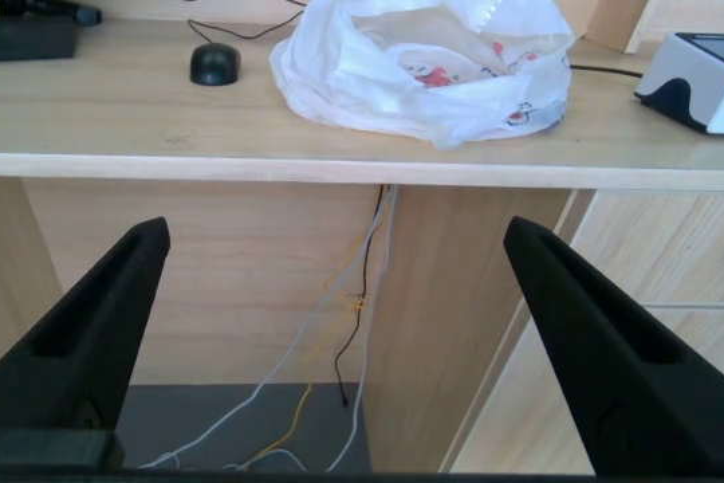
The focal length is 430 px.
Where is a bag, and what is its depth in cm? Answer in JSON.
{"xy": [440, 71], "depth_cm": 47.4}
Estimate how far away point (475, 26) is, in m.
0.466
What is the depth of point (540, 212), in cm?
40.4
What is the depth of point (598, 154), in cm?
35.3
